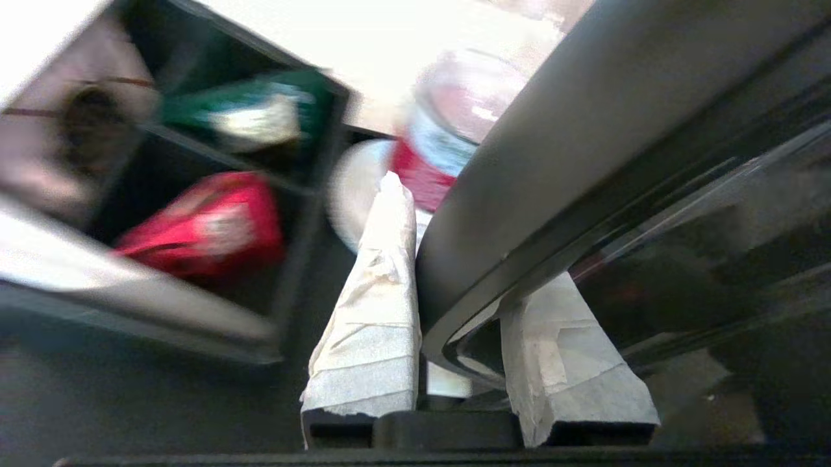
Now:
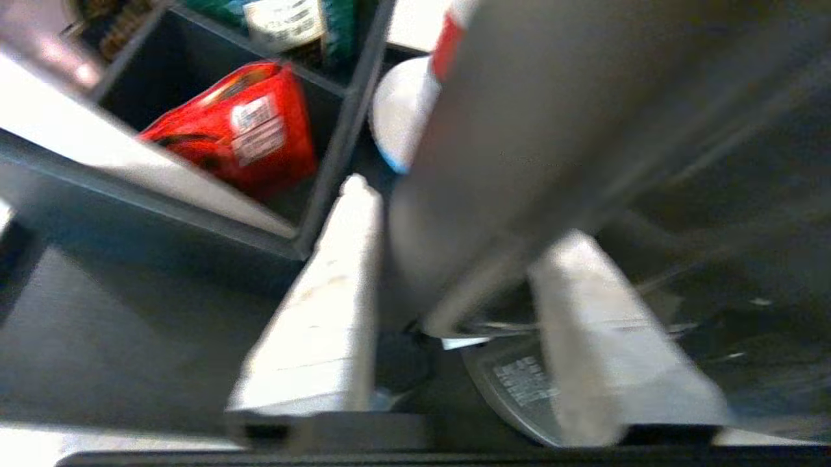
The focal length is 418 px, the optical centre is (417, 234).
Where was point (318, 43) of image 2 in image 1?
[287, 144]
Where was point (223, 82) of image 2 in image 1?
[197, 193]
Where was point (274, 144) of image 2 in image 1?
[247, 241]
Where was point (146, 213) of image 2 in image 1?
[124, 331]
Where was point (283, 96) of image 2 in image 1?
[255, 201]
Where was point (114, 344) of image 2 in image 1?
[76, 446]
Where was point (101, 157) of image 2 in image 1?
[83, 280]
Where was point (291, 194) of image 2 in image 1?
[258, 285]
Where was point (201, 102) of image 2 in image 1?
[179, 214]
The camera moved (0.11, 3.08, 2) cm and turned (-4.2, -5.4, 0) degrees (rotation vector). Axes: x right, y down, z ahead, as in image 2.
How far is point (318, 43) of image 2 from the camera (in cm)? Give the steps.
In image 1: (287, 144)
Lens distortion: small
Without the rotation = (287, 144) rotated by (4.2, 5.4, 0) degrees = (327, 114)
Disparity in y = 114 − 43 = 71 px
Pixels from centre = 114 − 234 = -120 px
Depth = (focal length × move down − pixels from centre × move ahead) / disparity = (418 × 3.08 − (-120) × 2) / 71 = (1287.44 − (-240)) / 71 = 1527.44 / 71 = 21.5 cm
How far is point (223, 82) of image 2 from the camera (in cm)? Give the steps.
In image 1: (197, 193)
Lens distortion: small
Without the rotation = (197, 193) rotated by (4.2, 5.4, 0) degrees = (243, 164)
Disparity in y = 164 − 82 = 82 px
Pixels from centre = 164 − 234 = -70 px
Depth = (focal length × move down − pixels from centre × move ahead) / disparity = (418 × 3.08 − (-70) × 2) / 82 = (1287.44 − (-140)) / 82 = 1427.44 / 82 = 17.4 cm
